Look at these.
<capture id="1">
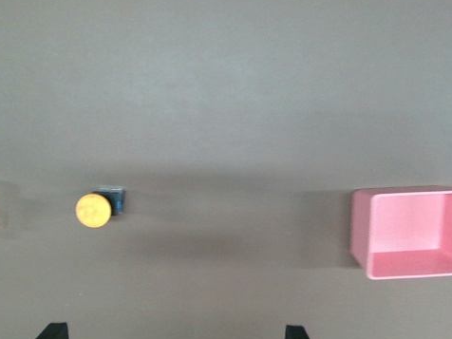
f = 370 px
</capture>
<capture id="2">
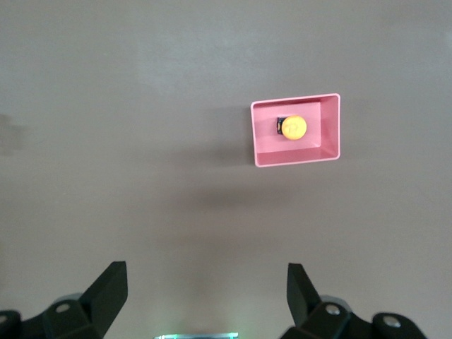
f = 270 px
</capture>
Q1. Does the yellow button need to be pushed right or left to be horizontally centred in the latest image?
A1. left

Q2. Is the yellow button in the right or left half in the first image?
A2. left

